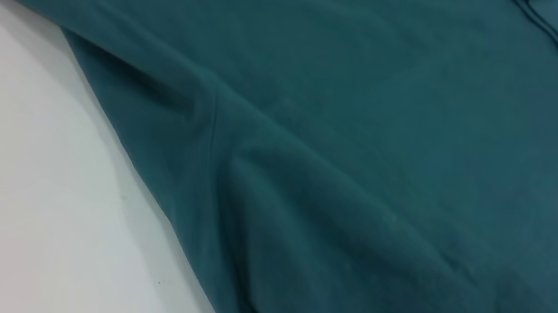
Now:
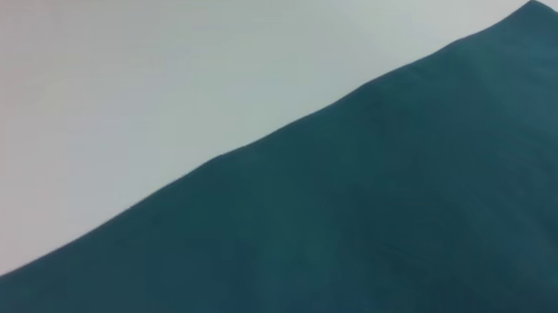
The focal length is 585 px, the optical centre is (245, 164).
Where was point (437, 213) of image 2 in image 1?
out of view
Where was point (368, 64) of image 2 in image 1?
out of view
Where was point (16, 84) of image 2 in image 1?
out of view
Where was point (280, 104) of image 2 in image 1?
out of view
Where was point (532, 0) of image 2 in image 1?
out of view
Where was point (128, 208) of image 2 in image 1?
out of view
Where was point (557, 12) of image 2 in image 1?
out of view
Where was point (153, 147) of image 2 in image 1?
out of view
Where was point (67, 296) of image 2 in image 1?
out of view
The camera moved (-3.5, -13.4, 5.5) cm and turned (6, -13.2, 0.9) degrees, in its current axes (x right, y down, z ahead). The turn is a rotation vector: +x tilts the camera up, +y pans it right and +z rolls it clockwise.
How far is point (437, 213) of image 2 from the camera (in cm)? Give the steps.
Match in image 1: out of view, so can't triangulate
Depth by eye ≈ 36.4 cm
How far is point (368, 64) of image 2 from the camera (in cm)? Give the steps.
Match in image 1: out of view, so can't triangulate
Depth by eye ≈ 48.9 cm
